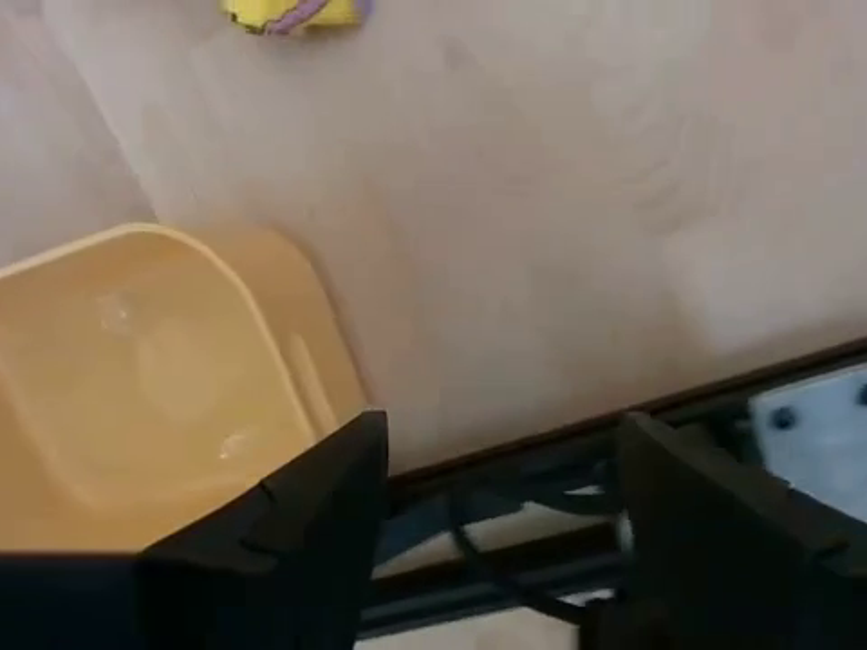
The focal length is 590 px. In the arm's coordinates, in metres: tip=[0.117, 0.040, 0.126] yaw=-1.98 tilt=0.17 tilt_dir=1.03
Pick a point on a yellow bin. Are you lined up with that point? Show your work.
Yellow bin: pixel (105, 381)
Where the gripper would land: (536, 267)
Gap right in the image ~ -0.203 m
Gap up in the image ~ -0.064 m
Image right, in the arm's axes = (cos(yaw), sin(yaw)) = (cos(-1.98), sin(-1.98)) = (-0.398, -0.917)
Image up, in the arm's axes = (-sin(yaw), cos(yaw)) = (0.917, -0.398)
Move = gap right * image right + gap up * image up = -0.203 * (-0.398, -0.917) + (-0.064) * (0.917, -0.398) = (0.022, 0.212) m
New position = tip + move = (0.117, 0.040) + (0.022, 0.212) = (0.139, 0.252) m
Distance to move = sqrt(0.022**2 + 0.212**2) = 0.213 m
Lined up (within 0.02 m)? 0.213 >= 0.02, so no
